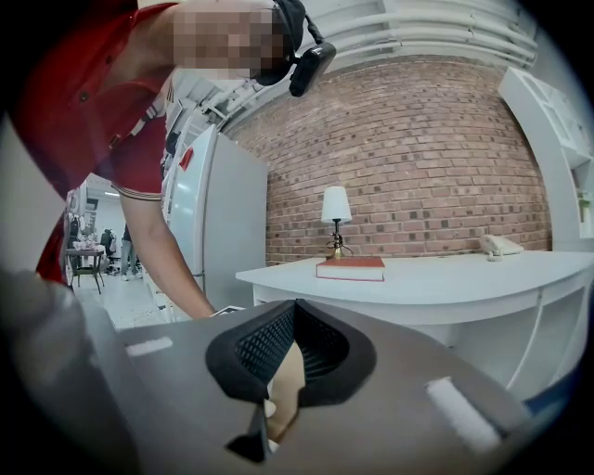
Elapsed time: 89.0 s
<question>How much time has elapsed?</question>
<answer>89.0 s</answer>
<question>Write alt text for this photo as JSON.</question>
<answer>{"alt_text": "Fisheye view of a person leaning in beside a white desk in front of a brick wall, with black gripper fingers in the foreground"}</answer>
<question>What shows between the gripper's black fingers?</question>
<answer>Something beige, not clearly identifiable</answer>
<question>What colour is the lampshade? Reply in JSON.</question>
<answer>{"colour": "white"}</answer>
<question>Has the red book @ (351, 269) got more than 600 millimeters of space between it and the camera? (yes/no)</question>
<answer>no</answer>
